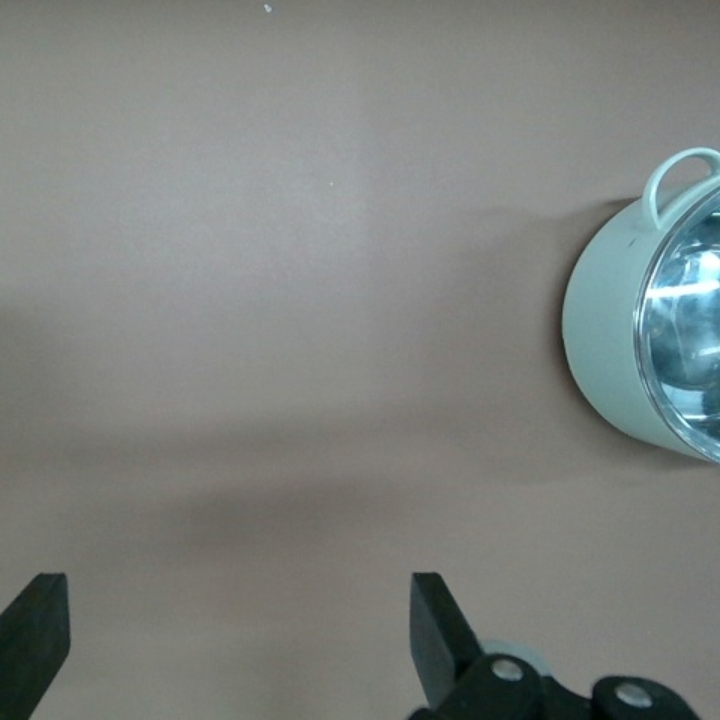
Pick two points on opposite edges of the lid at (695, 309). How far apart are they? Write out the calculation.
Real size ≈ 18.4 cm
Edge pixels: (695, 206), (695, 449)
Size in pixels = 449 - 206 = 243 px
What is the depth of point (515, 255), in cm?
55.9
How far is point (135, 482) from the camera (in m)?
0.577
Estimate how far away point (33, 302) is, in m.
0.557
